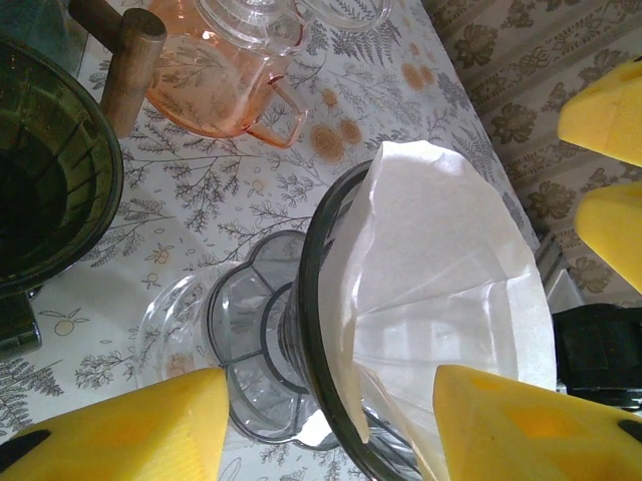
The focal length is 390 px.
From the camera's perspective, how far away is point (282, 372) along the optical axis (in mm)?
165

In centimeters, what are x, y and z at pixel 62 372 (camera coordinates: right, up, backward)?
(-13.4, -6.7, -19.7)

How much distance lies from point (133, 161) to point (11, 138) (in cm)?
8.0

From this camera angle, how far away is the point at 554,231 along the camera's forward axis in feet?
2.15

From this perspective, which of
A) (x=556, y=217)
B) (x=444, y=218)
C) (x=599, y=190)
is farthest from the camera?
(x=556, y=217)

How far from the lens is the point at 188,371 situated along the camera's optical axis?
0.23m

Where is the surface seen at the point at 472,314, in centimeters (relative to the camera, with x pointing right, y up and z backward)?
(5.9, -2.9, -15.5)

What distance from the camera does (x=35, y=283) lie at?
13.5 centimetres

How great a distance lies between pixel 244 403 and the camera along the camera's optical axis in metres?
0.16

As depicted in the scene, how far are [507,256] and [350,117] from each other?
29.1cm

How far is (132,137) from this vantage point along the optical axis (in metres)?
0.26

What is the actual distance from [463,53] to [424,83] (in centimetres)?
18.0

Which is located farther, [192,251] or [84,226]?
[192,251]

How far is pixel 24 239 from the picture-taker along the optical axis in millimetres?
192

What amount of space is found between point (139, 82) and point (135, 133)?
6.6 cm

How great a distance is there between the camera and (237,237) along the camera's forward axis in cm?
28.2

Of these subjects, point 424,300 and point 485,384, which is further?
point 424,300

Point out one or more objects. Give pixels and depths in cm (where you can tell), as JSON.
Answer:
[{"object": "filter", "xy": [441, 261], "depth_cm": 15.3}, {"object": "dripper", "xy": [313, 301]}]
